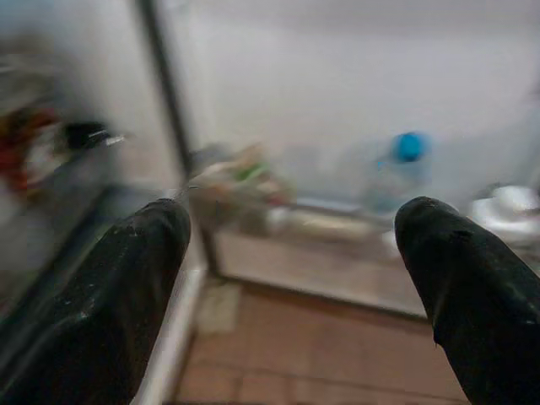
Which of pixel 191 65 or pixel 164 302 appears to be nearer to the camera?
pixel 164 302

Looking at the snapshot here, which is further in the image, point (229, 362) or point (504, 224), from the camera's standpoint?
point (229, 362)

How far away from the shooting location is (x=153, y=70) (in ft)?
1.62

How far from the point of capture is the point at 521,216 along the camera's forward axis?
378mm

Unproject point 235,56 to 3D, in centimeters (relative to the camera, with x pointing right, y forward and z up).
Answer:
(-4.7, 44.6, 18.7)

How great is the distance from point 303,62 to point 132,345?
416mm

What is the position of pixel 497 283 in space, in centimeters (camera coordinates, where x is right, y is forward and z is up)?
(4.0, 6.1, -1.5)

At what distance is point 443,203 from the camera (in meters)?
0.09

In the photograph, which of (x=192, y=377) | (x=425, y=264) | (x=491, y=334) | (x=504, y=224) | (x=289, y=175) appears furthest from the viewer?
(x=192, y=377)

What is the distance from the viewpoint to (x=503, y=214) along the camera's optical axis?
0.39 meters

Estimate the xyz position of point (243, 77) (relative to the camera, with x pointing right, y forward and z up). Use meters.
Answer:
(-0.039, 0.463, 0.166)

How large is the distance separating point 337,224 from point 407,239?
37.1cm

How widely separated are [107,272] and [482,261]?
7.0 cm

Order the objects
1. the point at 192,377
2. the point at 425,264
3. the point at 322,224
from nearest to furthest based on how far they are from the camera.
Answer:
the point at 425,264 < the point at 322,224 < the point at 192,377

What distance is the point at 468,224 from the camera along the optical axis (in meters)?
0.08

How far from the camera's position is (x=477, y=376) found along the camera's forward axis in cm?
6.6

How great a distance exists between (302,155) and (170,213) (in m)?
0.44

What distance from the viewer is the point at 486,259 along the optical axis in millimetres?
66

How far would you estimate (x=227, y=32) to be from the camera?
42.9 cm

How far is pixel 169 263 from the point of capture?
85mm

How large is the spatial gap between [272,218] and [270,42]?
0.748ft

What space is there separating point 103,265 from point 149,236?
12 millimetres

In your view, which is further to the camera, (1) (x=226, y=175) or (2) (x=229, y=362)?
(2) (x=229, y=362)
